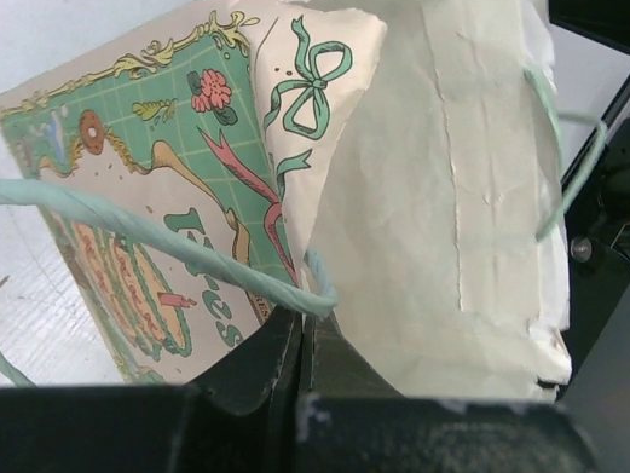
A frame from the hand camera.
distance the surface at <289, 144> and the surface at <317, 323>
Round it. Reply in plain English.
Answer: About 5 cm.
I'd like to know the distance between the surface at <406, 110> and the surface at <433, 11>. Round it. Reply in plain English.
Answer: Somewhere around 5 cm.
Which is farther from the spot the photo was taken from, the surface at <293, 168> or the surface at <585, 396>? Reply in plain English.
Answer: the surface at <585, 396>
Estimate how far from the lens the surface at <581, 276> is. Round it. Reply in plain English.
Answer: Close to 51 cm.
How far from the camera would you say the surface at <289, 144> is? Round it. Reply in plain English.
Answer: The camera is 12 cm from the surface at <289, 144>.
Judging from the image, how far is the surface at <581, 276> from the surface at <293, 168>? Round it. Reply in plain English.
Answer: Close to 50 cm.
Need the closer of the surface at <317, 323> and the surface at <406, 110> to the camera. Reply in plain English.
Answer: the surface at <317, 323>
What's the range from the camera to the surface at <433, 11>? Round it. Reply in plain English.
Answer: Depth: 20 cm.
